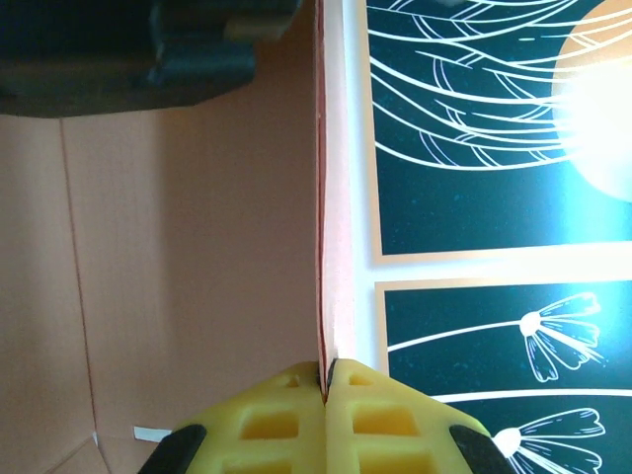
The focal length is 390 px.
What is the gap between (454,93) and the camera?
0.438 metres

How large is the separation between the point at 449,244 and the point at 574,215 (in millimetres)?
138

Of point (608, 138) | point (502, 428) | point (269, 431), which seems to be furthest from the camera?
point (502, 428)

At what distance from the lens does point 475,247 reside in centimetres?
45.0

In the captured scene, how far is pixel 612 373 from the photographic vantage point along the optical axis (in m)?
0.440

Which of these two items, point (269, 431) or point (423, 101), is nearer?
point (269, 431)

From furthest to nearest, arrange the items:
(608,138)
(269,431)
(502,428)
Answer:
(502,428) > (608,138) > (269,431)

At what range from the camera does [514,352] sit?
1.489 feet

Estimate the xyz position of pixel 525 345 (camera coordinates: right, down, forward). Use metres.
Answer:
(0.245, 0.121, 0.452)

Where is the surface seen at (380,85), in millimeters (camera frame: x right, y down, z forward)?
(75, -180, 449)

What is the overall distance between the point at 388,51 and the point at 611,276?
0.356 metres

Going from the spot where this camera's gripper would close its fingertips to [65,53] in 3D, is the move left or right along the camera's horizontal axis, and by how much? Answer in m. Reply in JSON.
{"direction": "left", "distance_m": 0.031}

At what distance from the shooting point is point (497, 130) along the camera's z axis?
0.435 m

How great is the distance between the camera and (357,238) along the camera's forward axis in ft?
1.536

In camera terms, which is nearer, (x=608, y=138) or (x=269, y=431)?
(x=269, y=431)

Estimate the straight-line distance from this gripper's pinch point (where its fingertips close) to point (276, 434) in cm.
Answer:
2.3

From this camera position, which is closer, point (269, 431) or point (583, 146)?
point (269, 431)

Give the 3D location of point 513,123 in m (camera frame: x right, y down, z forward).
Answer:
(0.220, -0.131, 0.432)

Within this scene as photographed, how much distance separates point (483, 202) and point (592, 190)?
0.116 meters

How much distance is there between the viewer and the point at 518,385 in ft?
1.499

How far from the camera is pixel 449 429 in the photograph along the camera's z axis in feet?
0.201

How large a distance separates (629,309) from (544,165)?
0.187 meters

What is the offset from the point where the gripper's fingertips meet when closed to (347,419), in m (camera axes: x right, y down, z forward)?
(0.003, -0.004, -0.027)

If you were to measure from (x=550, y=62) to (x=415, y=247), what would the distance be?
9.77 inches

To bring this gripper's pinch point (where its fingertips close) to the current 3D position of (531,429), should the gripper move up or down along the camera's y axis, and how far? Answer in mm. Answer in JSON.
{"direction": "down", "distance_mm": 189}

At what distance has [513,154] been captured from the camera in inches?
17.13

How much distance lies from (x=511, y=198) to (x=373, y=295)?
0.192 m
